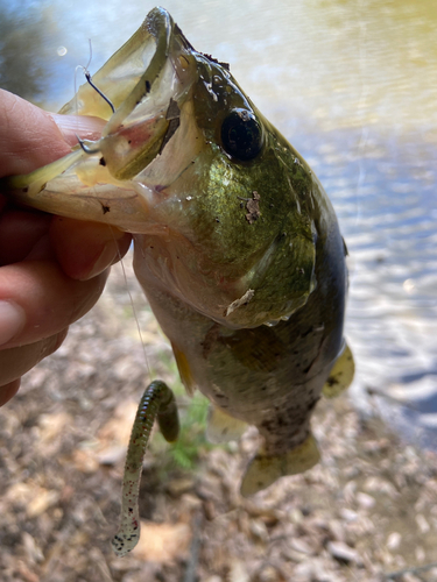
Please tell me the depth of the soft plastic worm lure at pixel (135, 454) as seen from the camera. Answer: Around 18.9 centimetres
